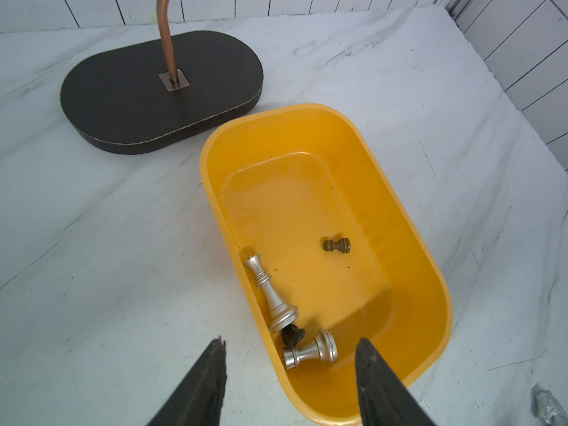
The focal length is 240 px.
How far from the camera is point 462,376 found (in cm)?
25.5

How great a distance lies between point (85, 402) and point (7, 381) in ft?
0.179

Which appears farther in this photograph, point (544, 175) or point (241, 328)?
point (544, 175)

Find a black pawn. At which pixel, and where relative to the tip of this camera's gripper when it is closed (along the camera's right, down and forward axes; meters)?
[293,333], offset (0.008, 0.048, 0.114)

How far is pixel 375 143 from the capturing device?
1.087 feet

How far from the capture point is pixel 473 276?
300 millimetres

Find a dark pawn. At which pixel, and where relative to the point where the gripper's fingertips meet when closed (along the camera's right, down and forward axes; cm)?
(336, 246), offset (5.6, -1.7, 16.1)

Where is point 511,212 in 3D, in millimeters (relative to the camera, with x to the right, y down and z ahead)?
(333, -1, 353)

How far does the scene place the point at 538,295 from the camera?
1.032 feet

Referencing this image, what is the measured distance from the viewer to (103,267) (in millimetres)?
208

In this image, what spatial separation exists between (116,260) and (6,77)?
0.215 metres

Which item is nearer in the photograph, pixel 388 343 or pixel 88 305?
pixel 88 305

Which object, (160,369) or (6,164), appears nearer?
(160,369)

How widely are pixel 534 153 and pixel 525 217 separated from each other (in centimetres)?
13.6

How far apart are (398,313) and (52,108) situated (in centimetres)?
40.5

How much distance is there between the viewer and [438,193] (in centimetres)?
33.1

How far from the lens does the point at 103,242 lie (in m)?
0.214

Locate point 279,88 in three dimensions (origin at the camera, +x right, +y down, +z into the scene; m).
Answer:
(-0.006, -0.156, 0.321)

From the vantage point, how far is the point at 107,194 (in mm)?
228
